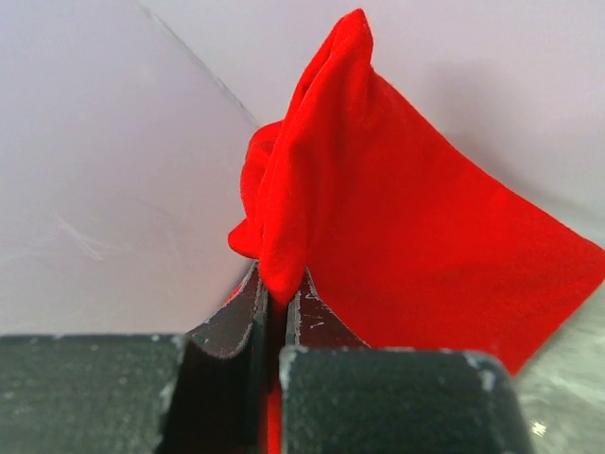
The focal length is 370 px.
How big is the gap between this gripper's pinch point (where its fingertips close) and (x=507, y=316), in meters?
0.14

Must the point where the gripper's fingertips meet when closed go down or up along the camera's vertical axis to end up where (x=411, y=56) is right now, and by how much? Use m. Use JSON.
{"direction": "up", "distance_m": 0.111}

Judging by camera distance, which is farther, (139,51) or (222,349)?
(139,51)

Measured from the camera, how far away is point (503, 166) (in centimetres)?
25.4

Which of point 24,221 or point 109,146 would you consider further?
point 109,146

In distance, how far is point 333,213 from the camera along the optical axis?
148 mm

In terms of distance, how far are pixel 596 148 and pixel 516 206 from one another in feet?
0.17

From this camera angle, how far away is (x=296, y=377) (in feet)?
0.10

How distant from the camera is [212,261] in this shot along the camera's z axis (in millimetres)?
355

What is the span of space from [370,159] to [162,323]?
0.26 meters

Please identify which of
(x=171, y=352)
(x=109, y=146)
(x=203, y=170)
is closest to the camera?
(x=171, y=352)

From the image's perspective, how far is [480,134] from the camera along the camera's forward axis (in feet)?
0.77

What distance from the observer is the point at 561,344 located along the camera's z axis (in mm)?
260

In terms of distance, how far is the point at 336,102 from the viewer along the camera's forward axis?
0.433ft

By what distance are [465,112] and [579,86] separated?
0.06 m

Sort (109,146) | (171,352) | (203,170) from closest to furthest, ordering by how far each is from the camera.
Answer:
(171,352) → (109,146) → (203,170)

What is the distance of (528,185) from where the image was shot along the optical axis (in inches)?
10.24

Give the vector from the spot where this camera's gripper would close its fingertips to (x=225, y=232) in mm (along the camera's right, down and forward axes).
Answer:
(-68, -15, 212)

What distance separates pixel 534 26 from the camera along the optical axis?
0.15 metres

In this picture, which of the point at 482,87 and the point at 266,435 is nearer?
the point at 266,435

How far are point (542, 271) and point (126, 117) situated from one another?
290 mm

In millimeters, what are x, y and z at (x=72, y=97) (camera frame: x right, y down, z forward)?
(-145, -83, 232)

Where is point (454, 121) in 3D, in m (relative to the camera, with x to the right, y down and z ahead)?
(0.097, -0.069, 0.234)

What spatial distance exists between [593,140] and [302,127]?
17.1 cm

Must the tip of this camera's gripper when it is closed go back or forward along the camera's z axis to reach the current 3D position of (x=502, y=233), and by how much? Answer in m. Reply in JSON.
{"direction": "forward", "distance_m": 0.050}

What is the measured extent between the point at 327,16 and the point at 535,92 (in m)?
0.11

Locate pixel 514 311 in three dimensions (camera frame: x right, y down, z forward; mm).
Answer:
(126, 48, 216)
